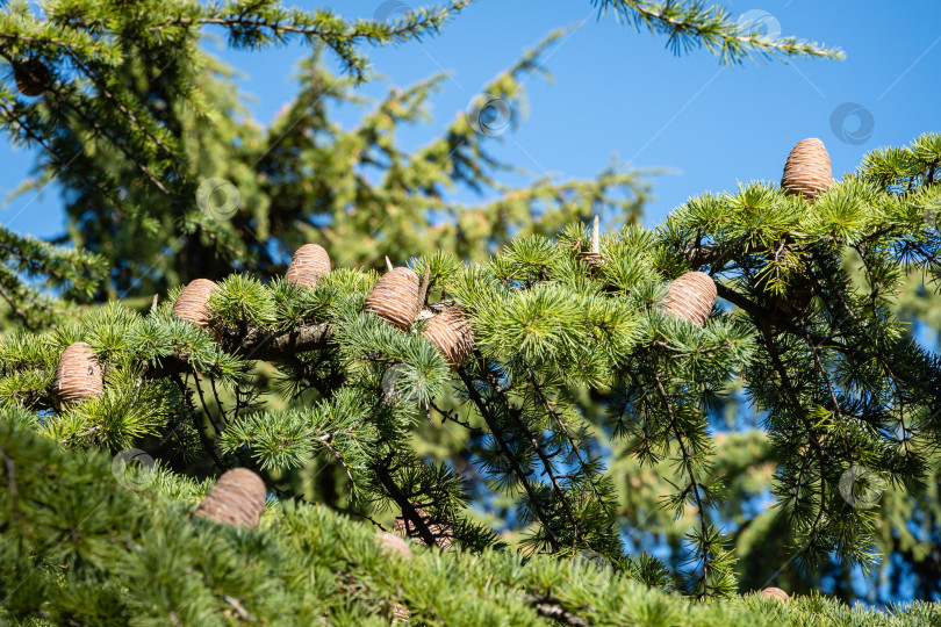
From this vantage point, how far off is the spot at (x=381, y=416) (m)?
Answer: 1.052m
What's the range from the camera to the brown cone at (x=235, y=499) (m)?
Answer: 0.815m
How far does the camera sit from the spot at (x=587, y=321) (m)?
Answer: 0.983m
